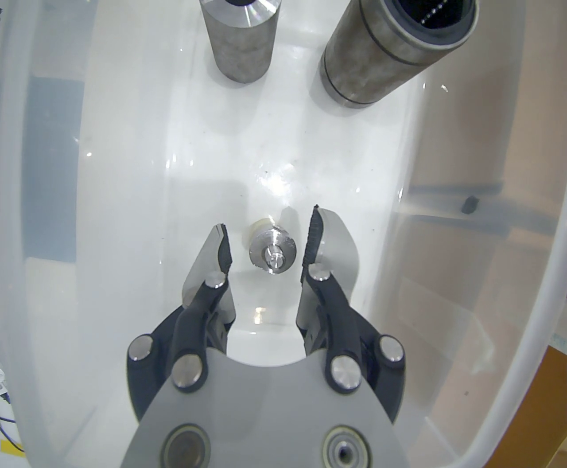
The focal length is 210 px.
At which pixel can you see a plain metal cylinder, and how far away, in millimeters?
[242,36], 95 millimeters

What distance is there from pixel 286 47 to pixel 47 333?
28.2cm

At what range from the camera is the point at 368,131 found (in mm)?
151

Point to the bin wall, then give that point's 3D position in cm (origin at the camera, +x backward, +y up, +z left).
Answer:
(443, 266), at (-12.0, -2.4, -10.0)

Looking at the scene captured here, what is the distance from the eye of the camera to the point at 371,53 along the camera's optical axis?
0.09m

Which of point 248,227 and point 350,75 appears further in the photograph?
point 248,227

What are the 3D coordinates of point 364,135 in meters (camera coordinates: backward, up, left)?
(-0.151, 0.066, -0.066)

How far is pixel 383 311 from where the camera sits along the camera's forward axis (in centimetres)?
16.5

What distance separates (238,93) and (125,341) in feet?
0.68

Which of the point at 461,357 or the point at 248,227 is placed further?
the point at 248,227

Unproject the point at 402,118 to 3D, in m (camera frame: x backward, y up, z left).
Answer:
(-0.151, 0.080, -0.095)

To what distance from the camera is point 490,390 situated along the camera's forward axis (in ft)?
0.28

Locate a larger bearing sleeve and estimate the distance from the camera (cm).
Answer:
(390, 49), 8.4 cm

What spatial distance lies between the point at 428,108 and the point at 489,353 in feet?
0.51

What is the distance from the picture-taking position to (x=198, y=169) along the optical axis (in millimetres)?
146

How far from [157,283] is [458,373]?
0.644 ft

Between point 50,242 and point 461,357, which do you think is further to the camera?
point 50,242

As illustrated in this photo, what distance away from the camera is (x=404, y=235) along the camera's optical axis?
0.506ft

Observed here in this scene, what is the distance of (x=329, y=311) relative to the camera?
7.4 cm

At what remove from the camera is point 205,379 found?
0.06 meters
